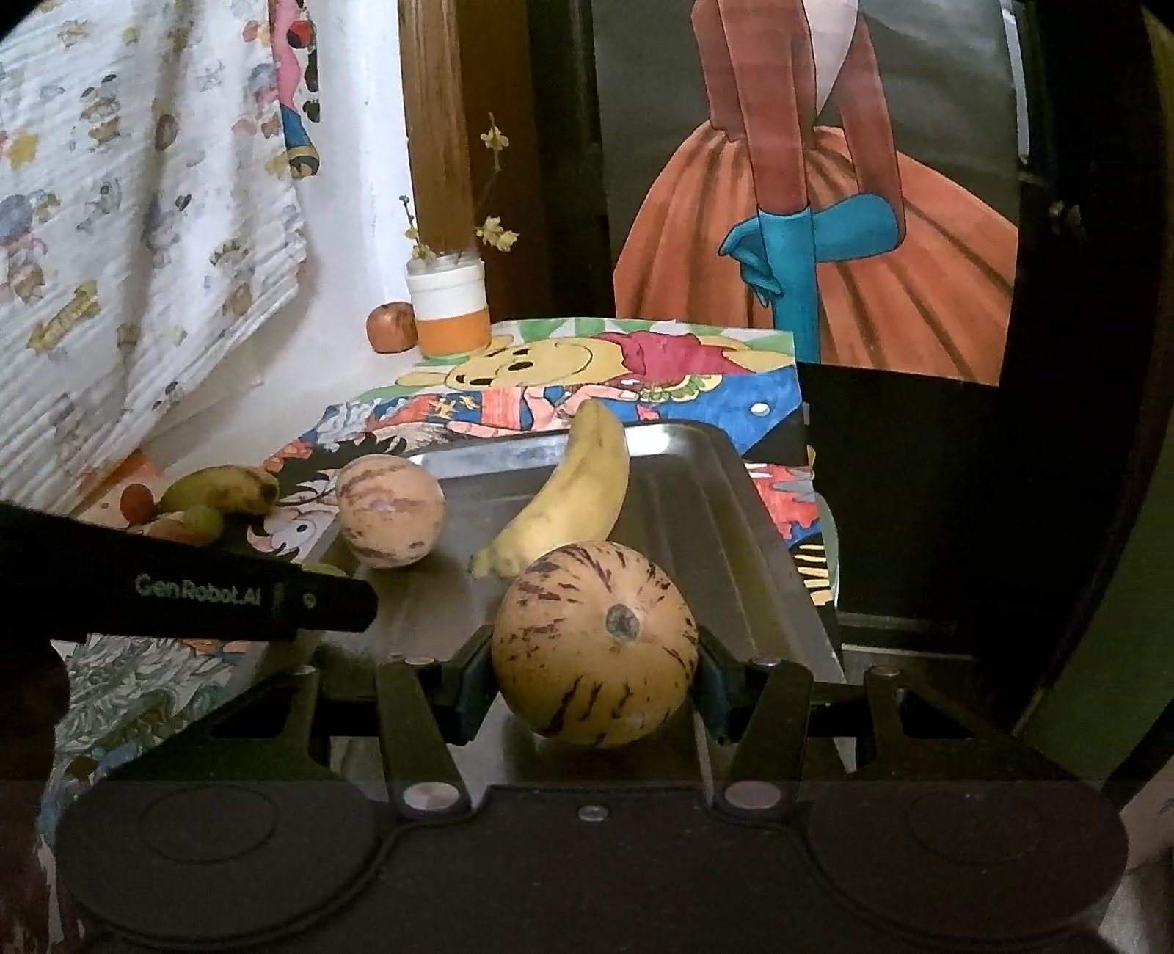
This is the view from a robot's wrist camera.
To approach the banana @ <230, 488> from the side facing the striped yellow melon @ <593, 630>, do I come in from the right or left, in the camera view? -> right
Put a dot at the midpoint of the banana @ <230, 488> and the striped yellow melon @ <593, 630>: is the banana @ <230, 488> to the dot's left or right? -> left
